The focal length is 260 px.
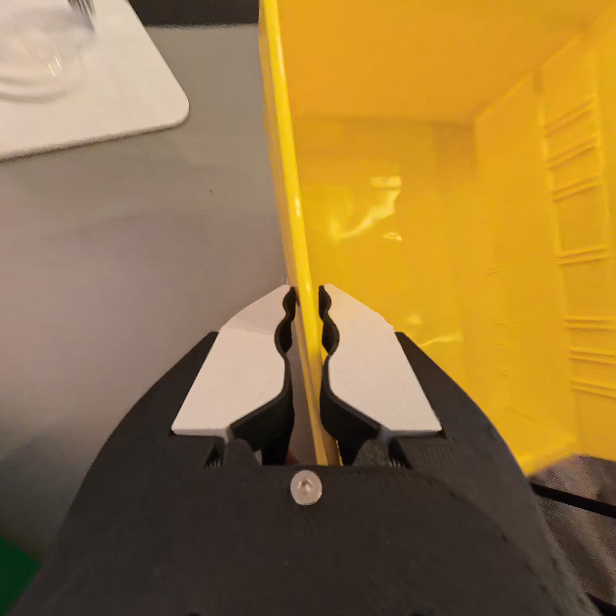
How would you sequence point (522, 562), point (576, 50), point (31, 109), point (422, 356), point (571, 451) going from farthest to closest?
point (31, 109) > point (571, 451) > point (576, 50) > point (422, 356) > point (522, 562)

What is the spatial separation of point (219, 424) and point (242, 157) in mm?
276

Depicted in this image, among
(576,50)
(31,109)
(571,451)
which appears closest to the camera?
(576,50)

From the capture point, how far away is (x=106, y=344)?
0.189 m

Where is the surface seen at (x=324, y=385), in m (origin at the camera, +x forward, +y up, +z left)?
(0.074, -0.022, -0.005)

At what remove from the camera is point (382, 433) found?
0.062 meters

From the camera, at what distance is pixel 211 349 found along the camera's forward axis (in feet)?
0.283

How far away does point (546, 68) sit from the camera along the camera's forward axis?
172mm

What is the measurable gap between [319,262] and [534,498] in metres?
0.158

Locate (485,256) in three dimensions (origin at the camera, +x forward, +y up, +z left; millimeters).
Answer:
(212, 42, -146)

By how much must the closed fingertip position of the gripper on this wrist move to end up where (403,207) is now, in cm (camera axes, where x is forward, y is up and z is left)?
(5.7, 6.8, -7.4)

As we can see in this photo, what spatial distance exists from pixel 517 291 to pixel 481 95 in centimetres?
15.0

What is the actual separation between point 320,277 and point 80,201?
0.664 ft

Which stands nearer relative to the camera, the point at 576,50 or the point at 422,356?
the point at 422,356

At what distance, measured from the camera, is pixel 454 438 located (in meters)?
0.061

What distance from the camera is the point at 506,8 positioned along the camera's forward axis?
0.144 meters

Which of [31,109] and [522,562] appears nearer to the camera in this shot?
[522,562]

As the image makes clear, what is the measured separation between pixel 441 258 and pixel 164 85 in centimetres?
30.7

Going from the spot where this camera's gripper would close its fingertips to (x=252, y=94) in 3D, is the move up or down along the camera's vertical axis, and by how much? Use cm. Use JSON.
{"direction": "up", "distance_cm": 23.0}

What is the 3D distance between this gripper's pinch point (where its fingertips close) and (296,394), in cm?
12.0

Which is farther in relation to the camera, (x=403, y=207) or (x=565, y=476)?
(x=565, y=476)

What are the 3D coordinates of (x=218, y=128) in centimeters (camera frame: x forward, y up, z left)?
(26.5, 18.4, 9.2)

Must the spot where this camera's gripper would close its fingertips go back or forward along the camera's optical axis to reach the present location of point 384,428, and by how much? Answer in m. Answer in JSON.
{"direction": "back", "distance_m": 0.080}

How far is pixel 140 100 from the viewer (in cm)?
24.0

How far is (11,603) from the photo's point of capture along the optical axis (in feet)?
0.438

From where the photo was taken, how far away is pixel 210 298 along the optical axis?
0.221m

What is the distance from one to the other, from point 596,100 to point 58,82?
39.0 cm
